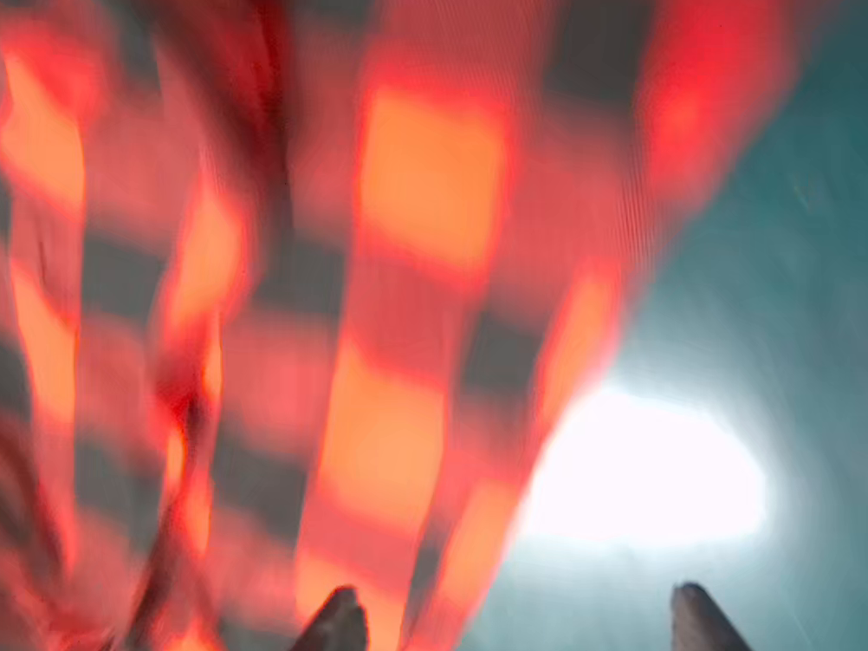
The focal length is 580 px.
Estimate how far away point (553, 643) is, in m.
0.224
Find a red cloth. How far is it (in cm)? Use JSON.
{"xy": [347, 60], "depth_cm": 16.9}
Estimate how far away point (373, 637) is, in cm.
23.9
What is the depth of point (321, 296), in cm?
19.6
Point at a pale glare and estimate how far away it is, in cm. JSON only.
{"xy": [648, 475], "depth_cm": 19.1}
